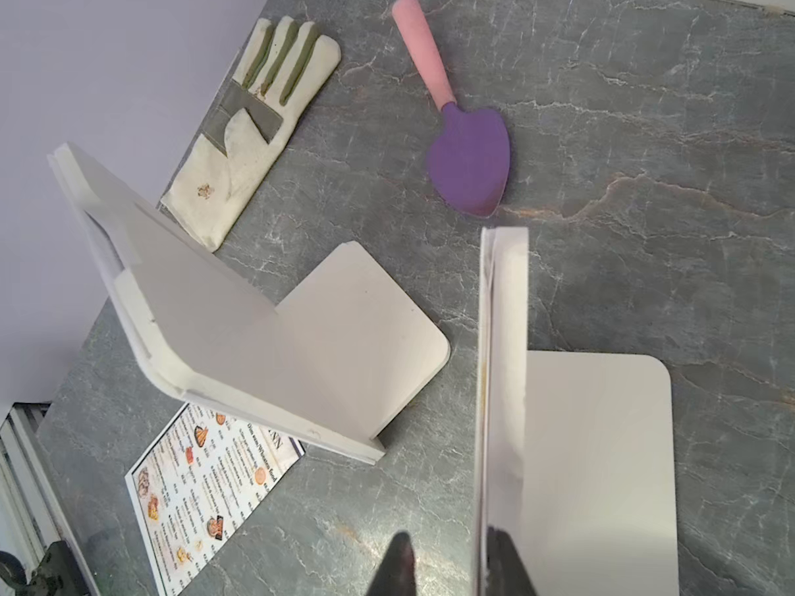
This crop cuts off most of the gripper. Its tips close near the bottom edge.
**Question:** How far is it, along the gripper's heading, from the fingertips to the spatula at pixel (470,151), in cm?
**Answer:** 31.7 cm

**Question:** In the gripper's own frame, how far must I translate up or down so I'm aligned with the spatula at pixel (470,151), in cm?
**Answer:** Up 3.4 cm

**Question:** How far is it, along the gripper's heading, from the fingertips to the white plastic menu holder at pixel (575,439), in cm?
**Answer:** 16.2 cm

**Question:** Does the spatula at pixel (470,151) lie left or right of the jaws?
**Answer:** Right

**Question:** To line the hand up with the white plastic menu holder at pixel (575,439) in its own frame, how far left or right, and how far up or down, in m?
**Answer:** Right 0.084 m, then down 0.113 m

